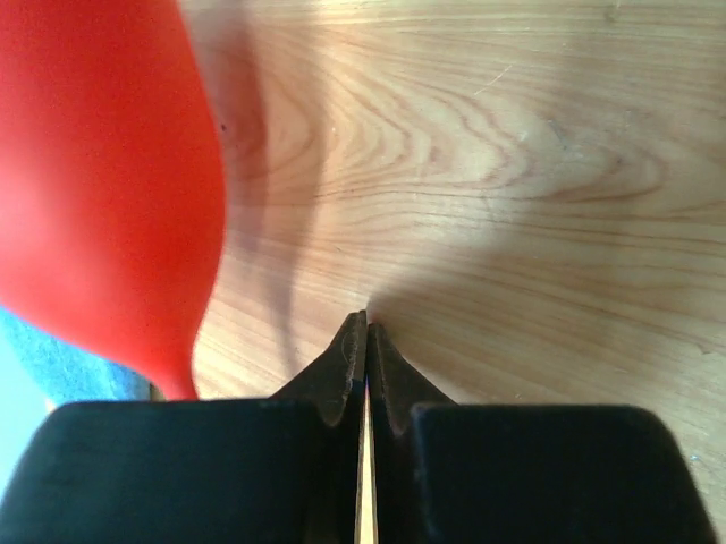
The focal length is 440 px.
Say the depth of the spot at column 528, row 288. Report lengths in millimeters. ~121 mm
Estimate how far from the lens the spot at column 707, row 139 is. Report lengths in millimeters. ~92 mm
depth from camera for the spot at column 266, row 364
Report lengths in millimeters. ~188 mm
